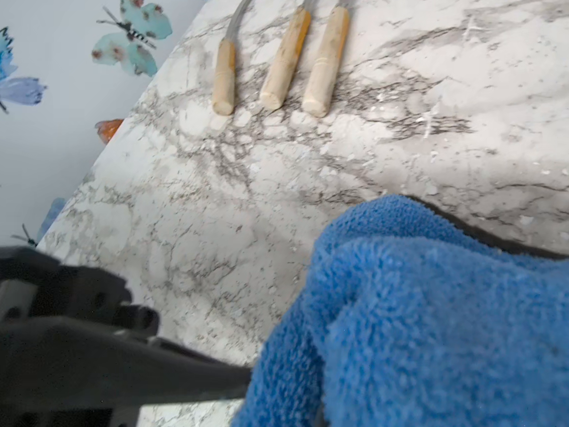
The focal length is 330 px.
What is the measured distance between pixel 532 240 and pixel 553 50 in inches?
5.30

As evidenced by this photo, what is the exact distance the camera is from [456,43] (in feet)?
0.804

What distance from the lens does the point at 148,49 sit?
0.633 metres

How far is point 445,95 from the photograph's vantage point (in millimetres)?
232

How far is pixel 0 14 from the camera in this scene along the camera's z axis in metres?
0.525

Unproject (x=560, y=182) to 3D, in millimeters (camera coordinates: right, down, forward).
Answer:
(159, -16, 161)

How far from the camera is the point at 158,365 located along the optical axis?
0.333ft

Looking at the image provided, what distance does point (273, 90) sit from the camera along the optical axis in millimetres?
335

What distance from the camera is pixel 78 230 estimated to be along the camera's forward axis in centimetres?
49.7

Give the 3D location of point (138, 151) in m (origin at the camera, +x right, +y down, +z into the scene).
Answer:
(-0.189, -0.081, 0.499)

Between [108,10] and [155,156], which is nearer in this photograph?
[155,156]

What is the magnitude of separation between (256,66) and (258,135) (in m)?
0.111

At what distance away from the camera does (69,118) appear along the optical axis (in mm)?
598

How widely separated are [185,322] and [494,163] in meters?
0.268

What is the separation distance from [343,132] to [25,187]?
528 millimetres

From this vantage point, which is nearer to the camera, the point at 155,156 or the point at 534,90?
the point at 534,90

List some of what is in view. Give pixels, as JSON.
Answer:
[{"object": "cloth", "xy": [493, 360]}]

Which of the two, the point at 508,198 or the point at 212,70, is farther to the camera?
the point at 212,70
